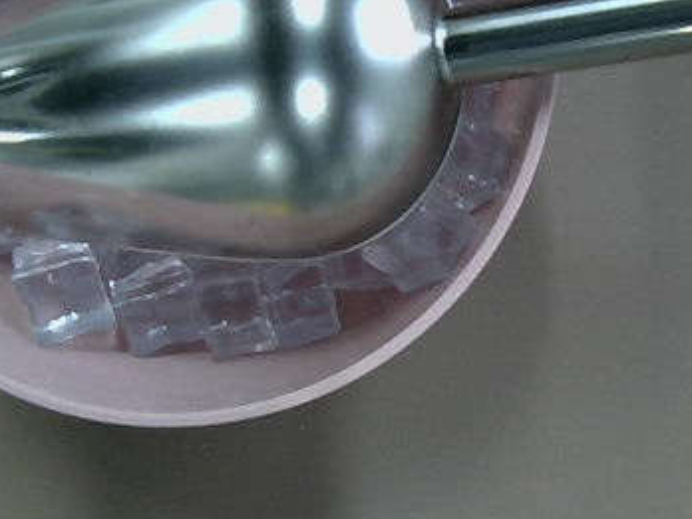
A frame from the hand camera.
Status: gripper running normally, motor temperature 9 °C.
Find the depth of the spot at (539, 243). 32.5 centimeters
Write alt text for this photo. A shiny metal scoop rests over clear ice-like cubes in a pink bowl.
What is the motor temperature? 9 °C
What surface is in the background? A plain grey-brown surface
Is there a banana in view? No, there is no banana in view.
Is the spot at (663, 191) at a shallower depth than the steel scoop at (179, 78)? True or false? false
